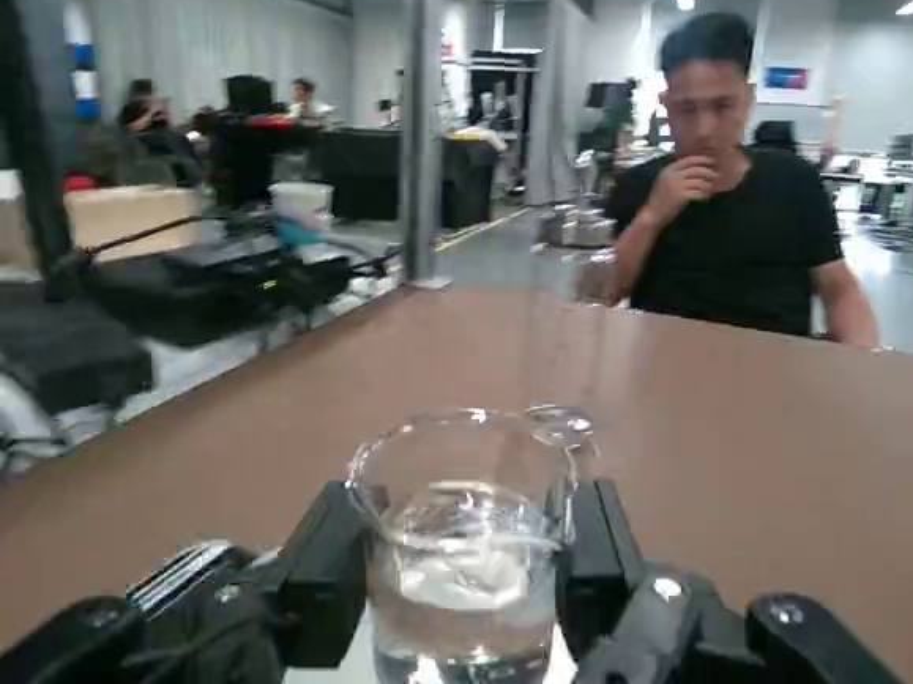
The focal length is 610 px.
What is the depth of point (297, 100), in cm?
585.7
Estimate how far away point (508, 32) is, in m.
5.766
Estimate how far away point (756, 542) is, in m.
0.360
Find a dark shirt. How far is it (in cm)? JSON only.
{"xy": [730, 262], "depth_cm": 123.8}
